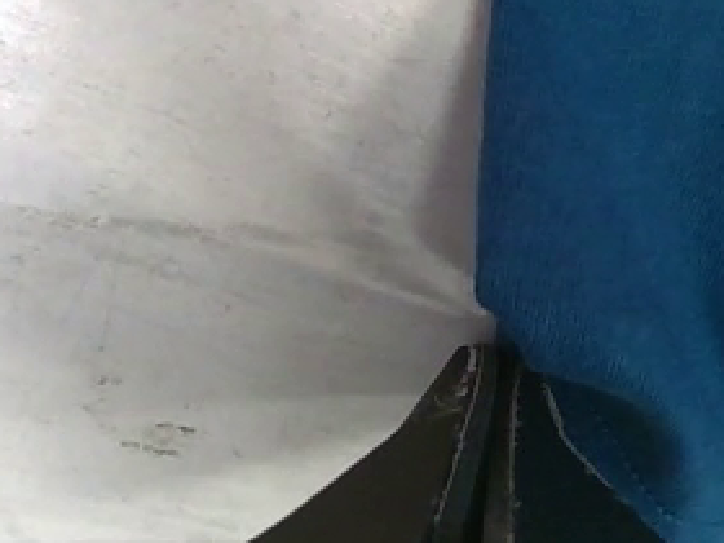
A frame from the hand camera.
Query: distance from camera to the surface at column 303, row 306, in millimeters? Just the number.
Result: 140
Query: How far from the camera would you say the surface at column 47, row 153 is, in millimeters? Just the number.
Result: 124
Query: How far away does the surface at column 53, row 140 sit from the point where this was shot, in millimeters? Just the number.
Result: 123
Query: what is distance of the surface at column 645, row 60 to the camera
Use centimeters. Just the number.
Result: 12.9
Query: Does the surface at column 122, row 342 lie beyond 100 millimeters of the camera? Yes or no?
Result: Yes.
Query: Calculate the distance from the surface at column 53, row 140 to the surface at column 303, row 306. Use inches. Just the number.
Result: 1.5
